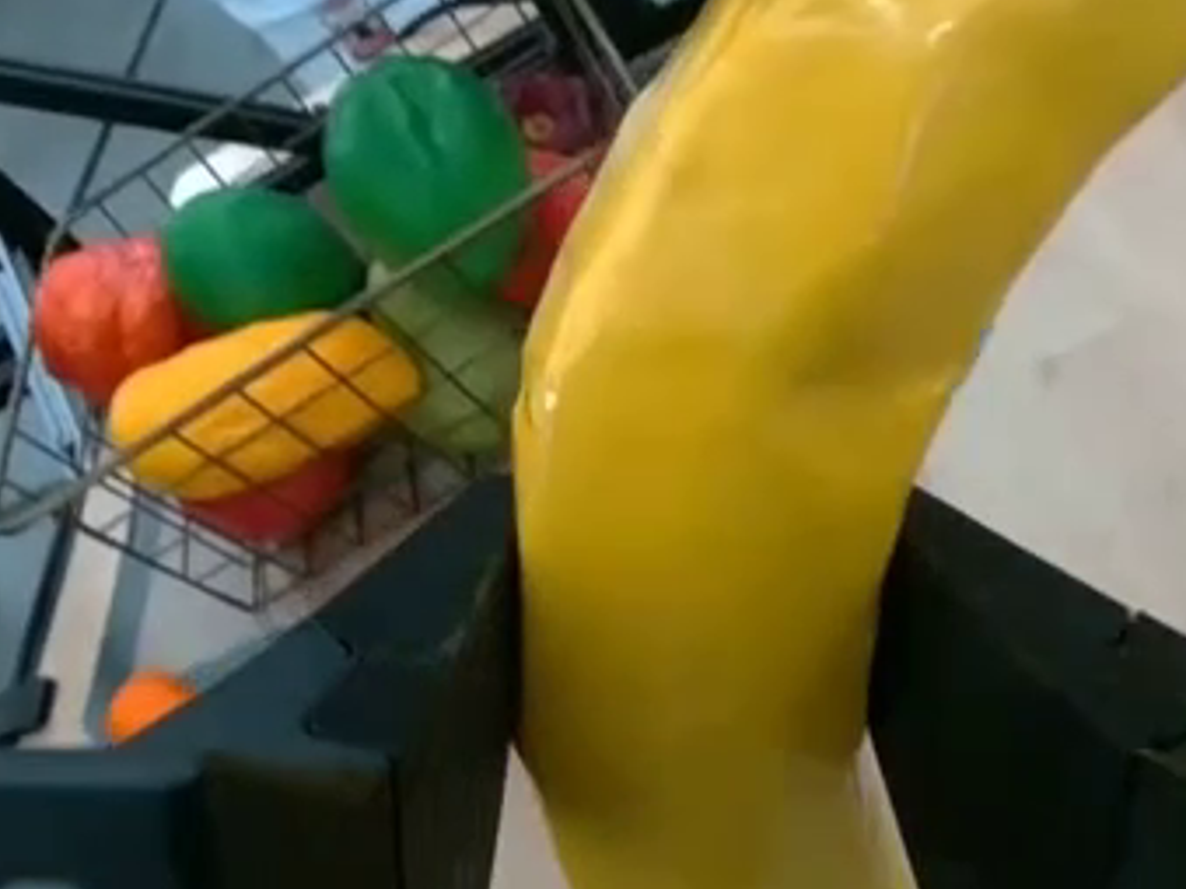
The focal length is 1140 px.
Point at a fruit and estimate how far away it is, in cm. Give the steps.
Pixel: (113, 327)
Edge pixels: (43, 353), (164, 282)
Apparent size = √((164 − 43)² + (353 − 282)²) = 140 px
Actual size ≈ 5.7 cm
Depth = focal length × actual size ÷ apparent size = 1140 × 5.7 ÷ 140 = 46.4 cm
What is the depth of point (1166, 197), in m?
0.39
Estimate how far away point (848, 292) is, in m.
0.07
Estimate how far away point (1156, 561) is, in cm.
31.1
